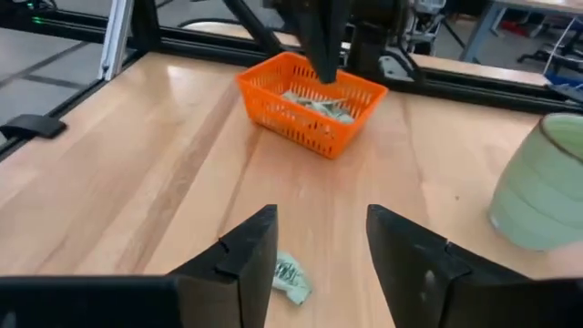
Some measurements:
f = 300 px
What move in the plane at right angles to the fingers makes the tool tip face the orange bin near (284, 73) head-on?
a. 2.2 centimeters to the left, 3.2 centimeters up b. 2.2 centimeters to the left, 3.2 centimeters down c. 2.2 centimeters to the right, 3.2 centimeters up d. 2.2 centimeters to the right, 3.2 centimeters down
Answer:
a
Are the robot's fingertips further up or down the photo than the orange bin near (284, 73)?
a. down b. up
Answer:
a
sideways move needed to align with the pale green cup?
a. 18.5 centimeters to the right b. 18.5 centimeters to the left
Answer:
a
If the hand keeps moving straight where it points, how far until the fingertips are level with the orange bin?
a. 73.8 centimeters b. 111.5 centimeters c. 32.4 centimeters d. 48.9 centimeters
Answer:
c
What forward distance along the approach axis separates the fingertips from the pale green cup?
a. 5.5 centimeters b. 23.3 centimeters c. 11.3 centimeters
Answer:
c
